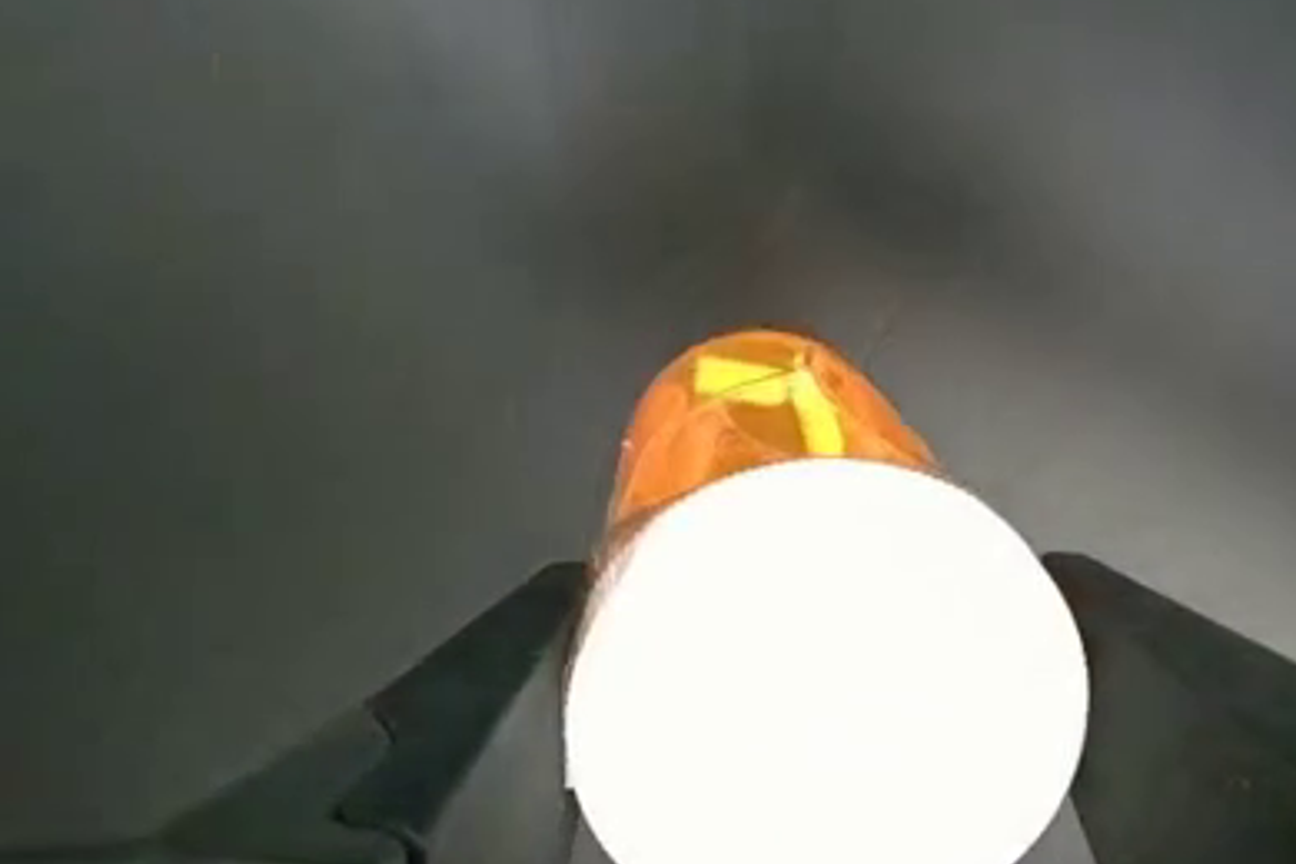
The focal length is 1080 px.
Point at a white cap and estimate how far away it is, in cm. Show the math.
Pixel: (825, 706)
Endpoints: (569, 701), (1084, 701)
Size in the image = 1084 - 569 = 515 px
Real size ≈ 4.2 cm
Depth = focal length · real size / size in the image = 1080 · 4.2 / 515 = 8.8 cm
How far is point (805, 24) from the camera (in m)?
0.204
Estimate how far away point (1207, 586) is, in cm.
23.0
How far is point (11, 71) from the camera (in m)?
0.218
